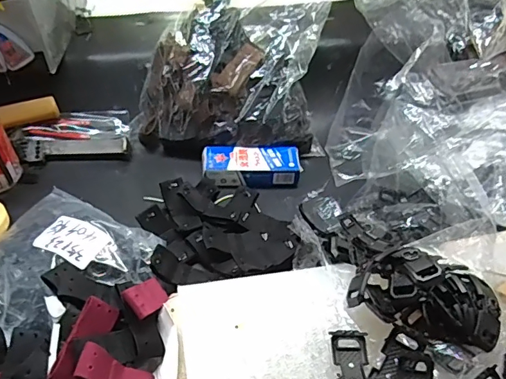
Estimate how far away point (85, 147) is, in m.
0.511
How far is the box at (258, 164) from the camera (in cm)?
50.5
